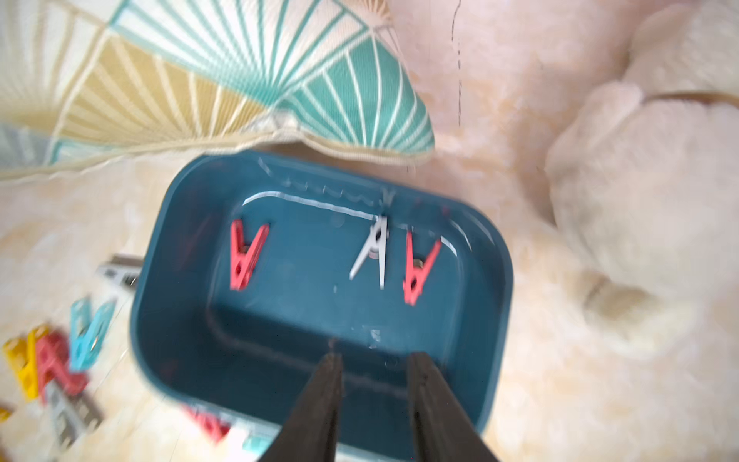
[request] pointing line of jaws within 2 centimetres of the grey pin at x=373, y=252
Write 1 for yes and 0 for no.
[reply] 0
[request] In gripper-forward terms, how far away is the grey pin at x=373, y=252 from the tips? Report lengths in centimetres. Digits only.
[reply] 13.5
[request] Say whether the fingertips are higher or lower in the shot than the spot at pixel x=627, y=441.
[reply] higher
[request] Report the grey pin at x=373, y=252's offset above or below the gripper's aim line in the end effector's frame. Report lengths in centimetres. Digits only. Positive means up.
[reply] -3.4
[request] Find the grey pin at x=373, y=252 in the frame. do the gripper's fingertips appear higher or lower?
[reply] lower
